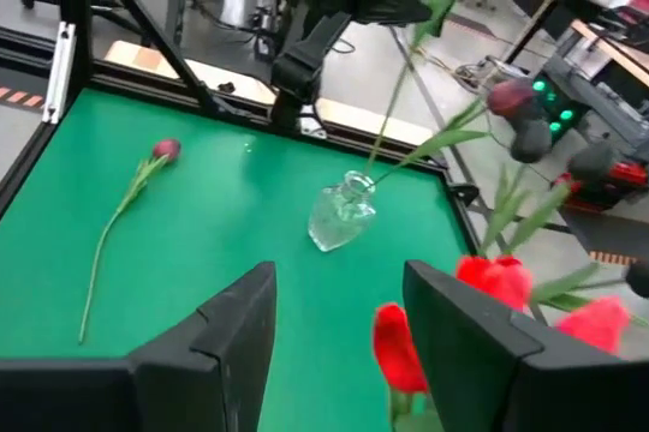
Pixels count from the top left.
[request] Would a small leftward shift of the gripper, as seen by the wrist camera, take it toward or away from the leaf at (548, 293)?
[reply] away from
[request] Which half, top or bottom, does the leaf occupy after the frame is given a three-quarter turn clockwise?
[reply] top
